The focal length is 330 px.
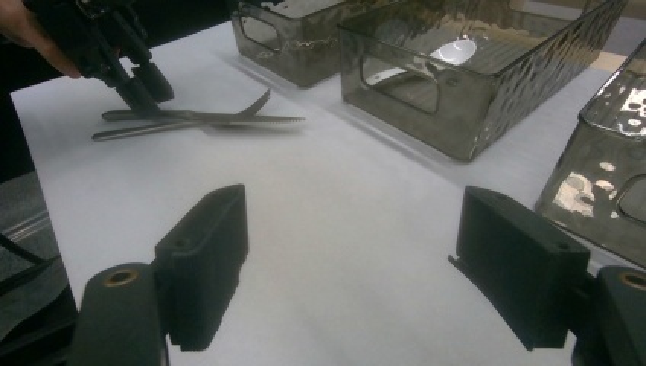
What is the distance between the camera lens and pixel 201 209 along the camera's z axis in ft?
0.270

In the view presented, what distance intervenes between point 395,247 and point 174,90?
1.054 feet

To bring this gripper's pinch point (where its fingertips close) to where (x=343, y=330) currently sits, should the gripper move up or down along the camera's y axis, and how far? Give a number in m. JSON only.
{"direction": "down", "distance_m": 0.074}

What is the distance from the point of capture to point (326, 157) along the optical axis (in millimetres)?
286

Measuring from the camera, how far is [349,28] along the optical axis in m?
0.286

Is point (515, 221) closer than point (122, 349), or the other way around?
point (122, 349)

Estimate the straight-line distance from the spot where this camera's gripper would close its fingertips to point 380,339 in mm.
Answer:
103

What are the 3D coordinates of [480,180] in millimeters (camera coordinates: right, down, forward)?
(121, -2, 252)

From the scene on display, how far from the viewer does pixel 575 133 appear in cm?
17.9

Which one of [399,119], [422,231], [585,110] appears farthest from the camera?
[399,119]

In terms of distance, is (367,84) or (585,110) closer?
(585,110)

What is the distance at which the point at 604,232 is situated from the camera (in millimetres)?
193

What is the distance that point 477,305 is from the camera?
185 millimetres

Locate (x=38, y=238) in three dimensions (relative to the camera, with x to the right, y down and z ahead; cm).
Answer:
(-91.6, 17.9, 106.1)

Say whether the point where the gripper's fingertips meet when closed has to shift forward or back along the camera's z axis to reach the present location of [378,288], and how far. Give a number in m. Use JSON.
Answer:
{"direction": "forward", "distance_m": 0.085}

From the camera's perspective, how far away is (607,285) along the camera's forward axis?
0.060 metres

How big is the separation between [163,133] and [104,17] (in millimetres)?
111

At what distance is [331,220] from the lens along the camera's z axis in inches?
9.33

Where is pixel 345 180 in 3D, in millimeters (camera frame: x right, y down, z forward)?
(18, -2, 265)

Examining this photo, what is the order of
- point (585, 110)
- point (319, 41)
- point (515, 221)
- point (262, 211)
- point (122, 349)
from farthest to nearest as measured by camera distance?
point (319, 41) → point (262, 211) → point (585, 110) → point (515, 221) → point (122, 349)

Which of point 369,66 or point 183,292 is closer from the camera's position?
point 183,292

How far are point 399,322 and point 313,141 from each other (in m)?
0.176

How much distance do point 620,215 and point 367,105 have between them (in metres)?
0.203

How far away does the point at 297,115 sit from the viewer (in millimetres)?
337

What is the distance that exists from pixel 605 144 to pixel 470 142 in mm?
89

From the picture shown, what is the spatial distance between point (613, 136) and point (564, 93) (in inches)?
7.68

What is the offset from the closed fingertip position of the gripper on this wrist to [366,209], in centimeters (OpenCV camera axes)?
(2.3, 1.3, 12.9)
